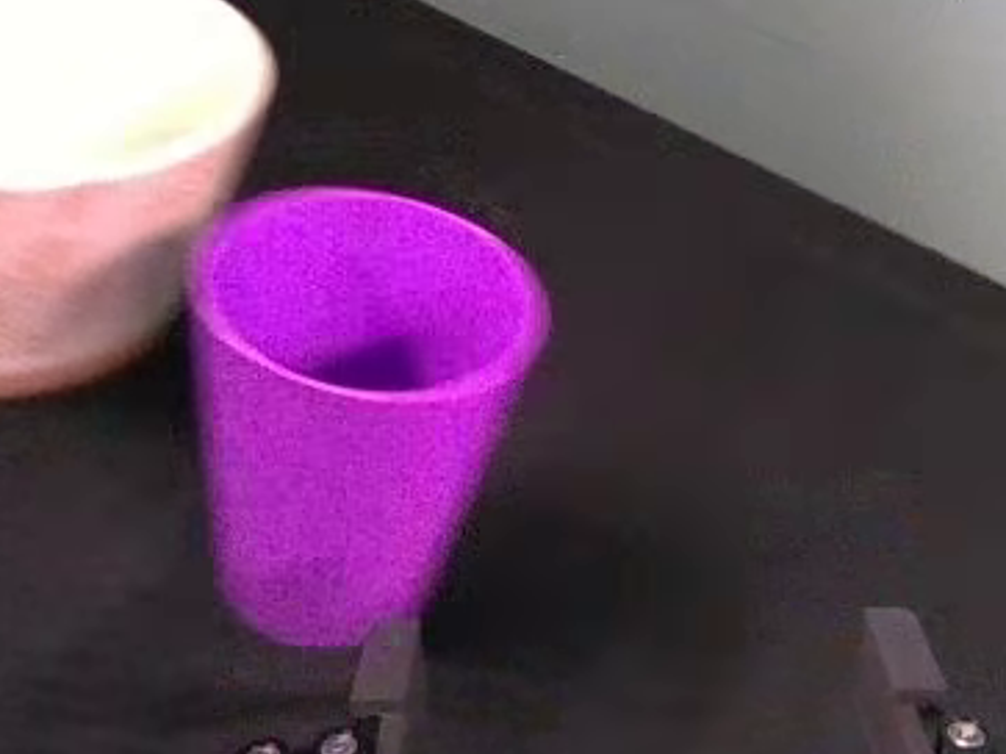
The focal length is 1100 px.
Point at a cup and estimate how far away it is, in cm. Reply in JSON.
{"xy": [367, 328], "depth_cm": 24.4}
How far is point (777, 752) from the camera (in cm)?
25.5
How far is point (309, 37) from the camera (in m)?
0.473
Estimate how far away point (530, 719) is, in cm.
24.7
